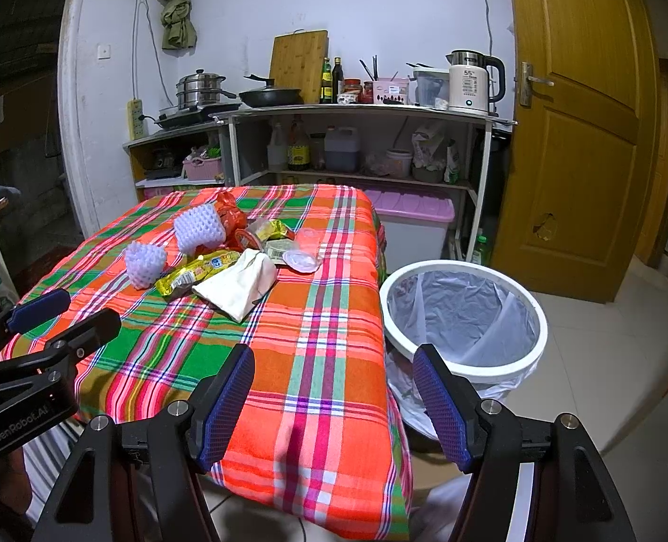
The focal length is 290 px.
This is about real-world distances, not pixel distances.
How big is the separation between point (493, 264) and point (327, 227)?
978mm

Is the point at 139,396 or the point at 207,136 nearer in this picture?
the point at 139,396

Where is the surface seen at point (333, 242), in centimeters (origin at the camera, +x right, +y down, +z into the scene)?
(-0.1, -4.0, 40.8)

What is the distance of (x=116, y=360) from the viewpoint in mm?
208

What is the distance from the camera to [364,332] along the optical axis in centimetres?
26.0

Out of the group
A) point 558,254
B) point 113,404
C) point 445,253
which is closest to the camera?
point 113,404

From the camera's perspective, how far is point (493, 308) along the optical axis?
42.7 centimetres

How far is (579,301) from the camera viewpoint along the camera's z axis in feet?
3.462

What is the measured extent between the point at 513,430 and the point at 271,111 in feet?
3.857

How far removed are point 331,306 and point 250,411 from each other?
136mm

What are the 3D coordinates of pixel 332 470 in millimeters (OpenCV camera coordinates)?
(-1, 128, 155)

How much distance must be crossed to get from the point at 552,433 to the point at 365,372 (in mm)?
172

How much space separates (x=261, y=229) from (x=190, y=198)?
1.164ft

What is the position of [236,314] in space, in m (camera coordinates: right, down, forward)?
(-0.092, 0.041, 0.264)

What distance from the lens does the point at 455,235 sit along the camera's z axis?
1.447m

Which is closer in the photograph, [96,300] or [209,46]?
[96,300]

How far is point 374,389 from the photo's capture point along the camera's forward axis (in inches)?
8.28

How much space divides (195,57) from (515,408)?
2.342 m

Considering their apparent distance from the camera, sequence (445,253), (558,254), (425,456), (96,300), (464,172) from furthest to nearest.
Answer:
1. (445,253)
2. (464,172)
3. (558,254)
4. (425,456)
5. (96,300)

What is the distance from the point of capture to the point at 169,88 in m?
1.343

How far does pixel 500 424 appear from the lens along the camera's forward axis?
0.209 ft

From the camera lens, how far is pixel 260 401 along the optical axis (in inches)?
7.59

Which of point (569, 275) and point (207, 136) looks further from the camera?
point (207, 136)
